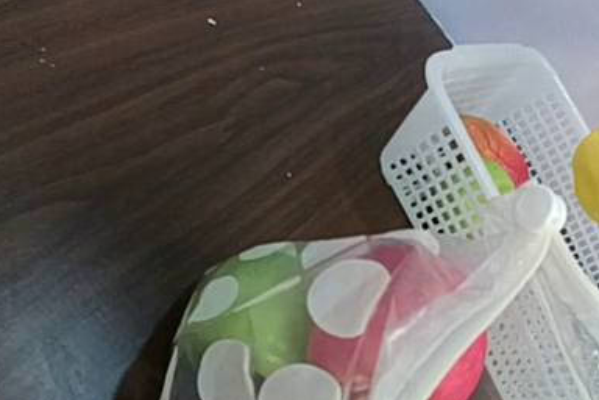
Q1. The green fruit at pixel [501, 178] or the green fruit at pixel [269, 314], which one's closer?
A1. The green fruit at pixel [269, 314].

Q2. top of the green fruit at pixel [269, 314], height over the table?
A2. Roughly 111 mm.

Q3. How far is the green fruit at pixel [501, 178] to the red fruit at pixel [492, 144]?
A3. Roughly 70 mm.

